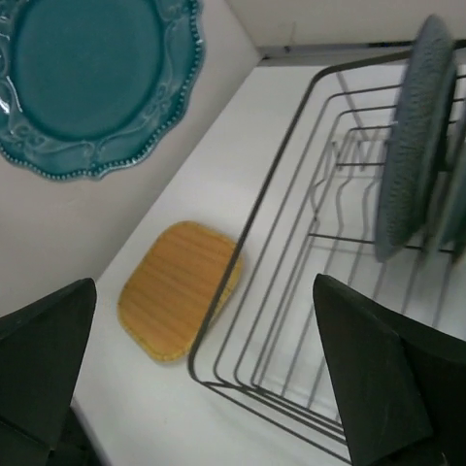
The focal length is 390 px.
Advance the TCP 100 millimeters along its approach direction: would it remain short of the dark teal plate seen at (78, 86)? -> yes
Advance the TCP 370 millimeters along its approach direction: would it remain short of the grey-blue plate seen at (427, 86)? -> no
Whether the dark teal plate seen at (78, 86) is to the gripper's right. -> no
